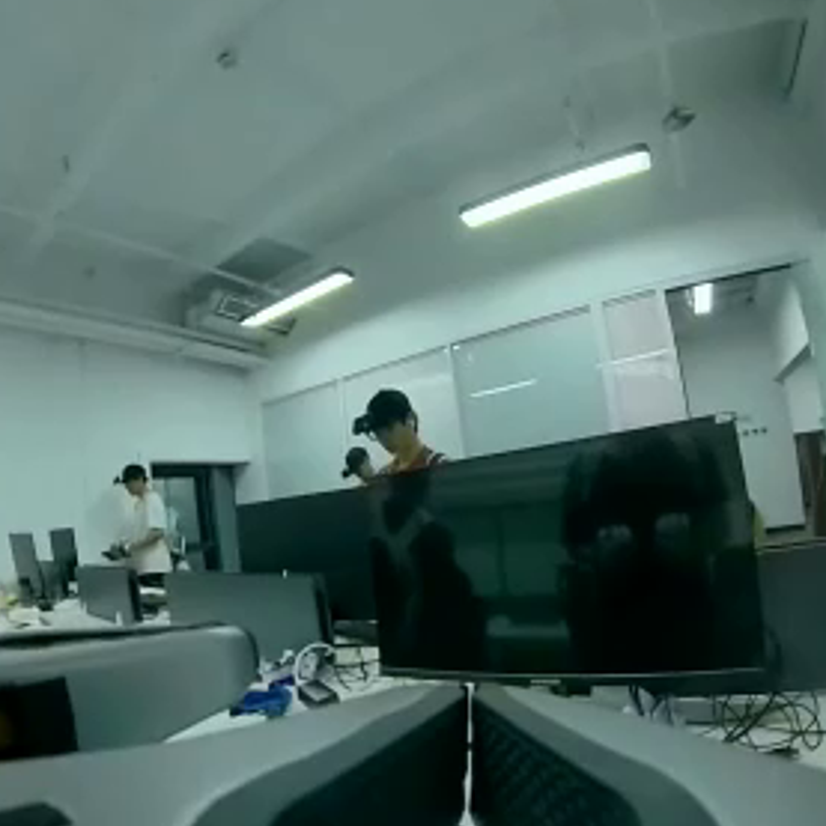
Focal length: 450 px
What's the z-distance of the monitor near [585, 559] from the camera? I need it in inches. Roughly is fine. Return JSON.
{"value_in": 25}
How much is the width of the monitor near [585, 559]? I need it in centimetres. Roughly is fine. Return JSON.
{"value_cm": 35}
